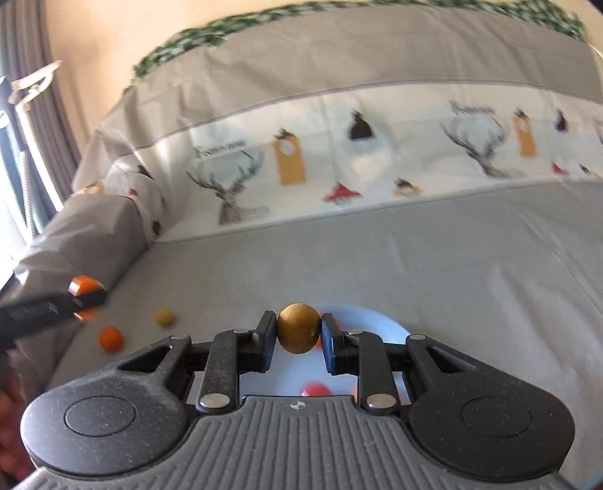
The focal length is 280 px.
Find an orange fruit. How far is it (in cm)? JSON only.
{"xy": [111, 338], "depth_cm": 33.6}
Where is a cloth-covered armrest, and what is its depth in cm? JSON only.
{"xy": [94, 234], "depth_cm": 41.8}
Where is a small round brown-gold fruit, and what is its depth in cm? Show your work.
Position in the image: (298, 328)
Opposite edges: (298, 303), (298, 354)
Span in the image = 354 - 303 = 51 px
Real span: about 2.5 cm
Depth = focal length * real span / span in the image = 280 * 2.5 / 51 = 13.7 cm
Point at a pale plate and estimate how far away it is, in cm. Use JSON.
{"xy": [377, 320], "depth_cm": 28.3}
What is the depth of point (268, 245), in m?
0.500
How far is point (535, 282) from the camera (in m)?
0.275
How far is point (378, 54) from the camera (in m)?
0.505
